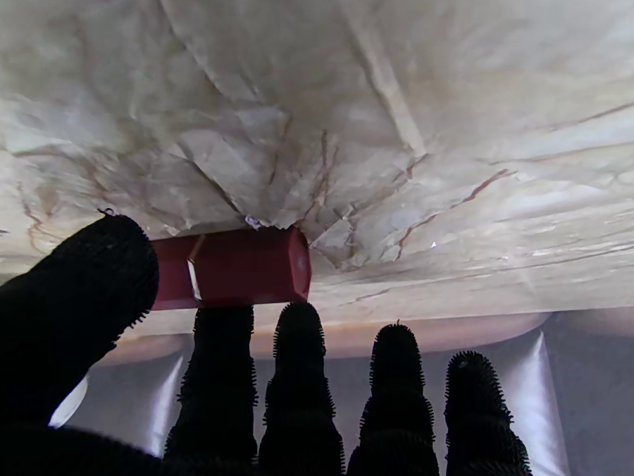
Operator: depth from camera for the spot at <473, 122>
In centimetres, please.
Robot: 6.5 centimetres
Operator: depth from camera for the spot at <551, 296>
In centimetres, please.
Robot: 26.7 centimetres
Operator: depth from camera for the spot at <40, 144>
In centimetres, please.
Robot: 7.1 centimetres
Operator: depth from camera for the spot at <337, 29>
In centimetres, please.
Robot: 4.7 centimetres
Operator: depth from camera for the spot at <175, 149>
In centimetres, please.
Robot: 7.3 centimetres
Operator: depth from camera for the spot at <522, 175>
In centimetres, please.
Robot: 8.4 centimetres
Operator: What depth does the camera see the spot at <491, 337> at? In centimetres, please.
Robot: 36.2 centimetres
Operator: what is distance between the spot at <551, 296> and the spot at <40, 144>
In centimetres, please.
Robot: 29.5 centimetres
